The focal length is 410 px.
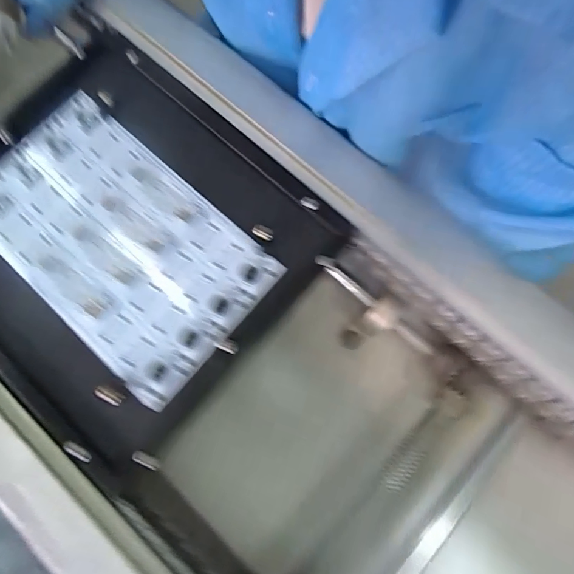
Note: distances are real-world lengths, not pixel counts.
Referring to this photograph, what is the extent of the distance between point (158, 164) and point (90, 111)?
72 mm

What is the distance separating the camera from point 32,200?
286mm

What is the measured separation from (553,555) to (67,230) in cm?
47.3

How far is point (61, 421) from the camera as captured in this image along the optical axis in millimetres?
270

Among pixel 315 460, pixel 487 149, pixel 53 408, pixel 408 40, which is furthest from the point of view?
pixel 315 460

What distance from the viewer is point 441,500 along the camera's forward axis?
351 mm

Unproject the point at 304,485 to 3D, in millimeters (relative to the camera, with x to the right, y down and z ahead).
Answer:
(12, 166, 361)

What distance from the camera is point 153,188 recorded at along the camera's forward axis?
29.0 cm

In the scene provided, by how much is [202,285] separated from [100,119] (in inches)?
6.03

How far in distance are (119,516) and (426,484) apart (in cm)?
23.7

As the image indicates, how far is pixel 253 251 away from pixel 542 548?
0.35 metres

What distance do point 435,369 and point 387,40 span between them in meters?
0.27

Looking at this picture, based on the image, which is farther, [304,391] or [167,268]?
[304,391]

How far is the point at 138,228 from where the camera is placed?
285mm

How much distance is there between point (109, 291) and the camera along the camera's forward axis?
0.28m

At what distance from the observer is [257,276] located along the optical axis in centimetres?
28.9

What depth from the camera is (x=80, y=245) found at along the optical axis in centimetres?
28.0

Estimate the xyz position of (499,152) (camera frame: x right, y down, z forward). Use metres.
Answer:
(0.116, -0.075, 0.236)

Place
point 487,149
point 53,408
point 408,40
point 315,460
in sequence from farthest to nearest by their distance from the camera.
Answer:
point 315,460
point 53,408
point 487,149
point 408,40

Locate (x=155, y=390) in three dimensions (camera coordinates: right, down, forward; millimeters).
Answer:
(-88, 68, 270)

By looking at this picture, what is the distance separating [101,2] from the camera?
311 millimetres

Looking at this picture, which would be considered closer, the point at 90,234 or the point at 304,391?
the point at 90,234

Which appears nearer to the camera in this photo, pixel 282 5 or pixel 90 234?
pixel 282 5
